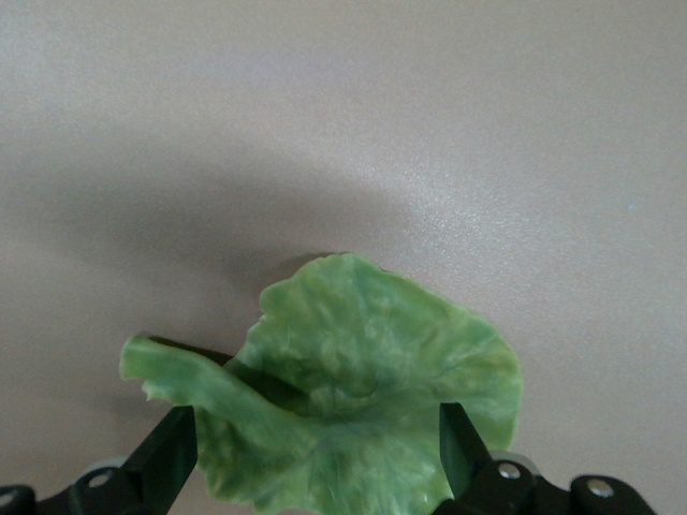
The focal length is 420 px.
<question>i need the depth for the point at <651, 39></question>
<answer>14.8 cm, roughly.</answer>
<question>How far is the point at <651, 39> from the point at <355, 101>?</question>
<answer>Close to 10.9 cm.</answer>
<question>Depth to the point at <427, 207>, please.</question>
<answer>15.3 cm or so.</answer>
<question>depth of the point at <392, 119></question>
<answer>It's 15.0 cm away.</answer>
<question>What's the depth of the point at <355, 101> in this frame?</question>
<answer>Maybe 14.9 cm.</answer>
